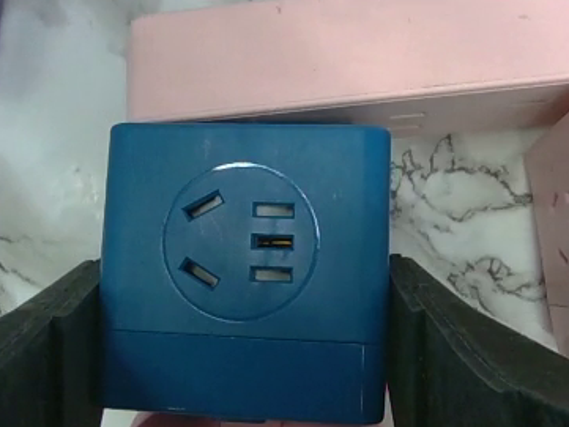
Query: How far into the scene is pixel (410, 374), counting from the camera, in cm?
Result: 11.6 centimetres from the camera.
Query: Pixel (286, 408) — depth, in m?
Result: 0.117 metres from the camera.
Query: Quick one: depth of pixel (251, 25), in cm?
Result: Maybe 13.6 centimetres.
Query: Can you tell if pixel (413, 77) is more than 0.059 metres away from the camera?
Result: yep
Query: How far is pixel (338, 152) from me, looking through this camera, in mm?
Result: Maybe 122 millimetres.
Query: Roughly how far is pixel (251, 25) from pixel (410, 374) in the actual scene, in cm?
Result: Best guess: 8.0 centimetres.
